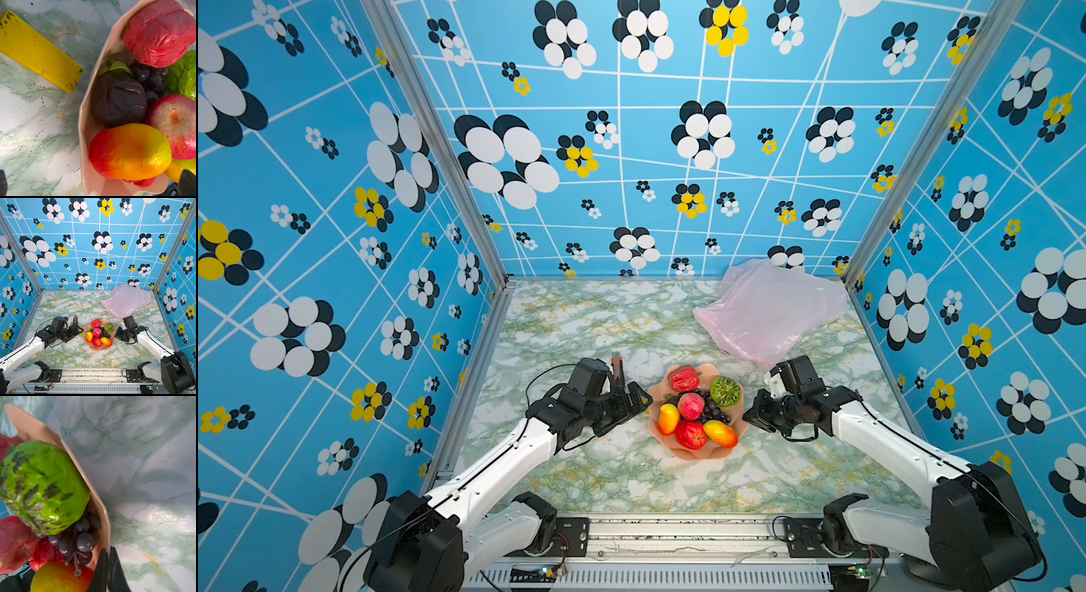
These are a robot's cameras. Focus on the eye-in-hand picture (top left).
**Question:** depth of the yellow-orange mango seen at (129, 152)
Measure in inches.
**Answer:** Around 5.6 in.

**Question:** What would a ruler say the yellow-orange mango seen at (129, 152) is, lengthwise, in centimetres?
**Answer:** Around 7.0 cm.

